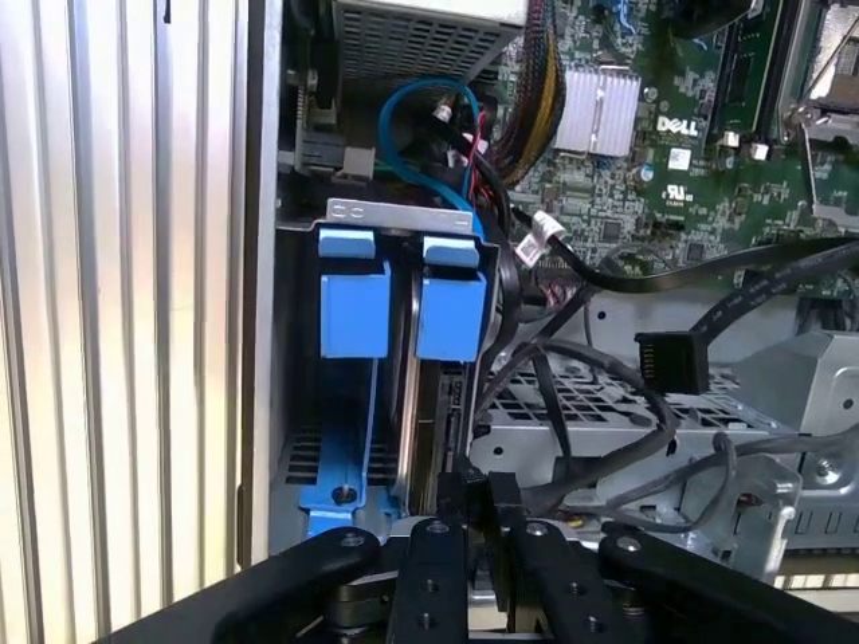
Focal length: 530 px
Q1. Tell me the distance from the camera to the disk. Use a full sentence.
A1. The distance from the camera to the disk is 6.5 inches.

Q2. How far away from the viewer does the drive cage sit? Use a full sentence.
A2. The drive cage is at a depth of 6.2 inches.

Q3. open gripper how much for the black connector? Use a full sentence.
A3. The true width of the black connector is 0.6 inches.

